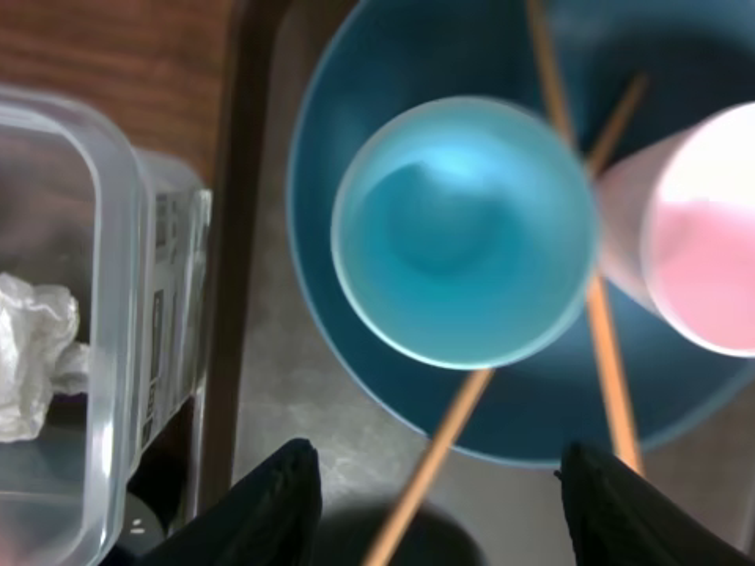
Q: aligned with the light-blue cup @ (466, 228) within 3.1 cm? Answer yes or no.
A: yes
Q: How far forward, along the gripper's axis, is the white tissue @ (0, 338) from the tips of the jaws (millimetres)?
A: 85 mm
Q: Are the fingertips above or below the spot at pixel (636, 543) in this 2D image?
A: above
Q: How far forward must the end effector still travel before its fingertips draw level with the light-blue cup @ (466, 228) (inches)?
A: 5.6 in
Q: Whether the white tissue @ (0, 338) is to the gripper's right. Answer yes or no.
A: no
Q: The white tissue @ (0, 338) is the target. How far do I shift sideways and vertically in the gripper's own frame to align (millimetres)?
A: 158 mm left / 27 mm down
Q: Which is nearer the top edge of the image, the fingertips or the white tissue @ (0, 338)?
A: the white tissue @ (0, 338)
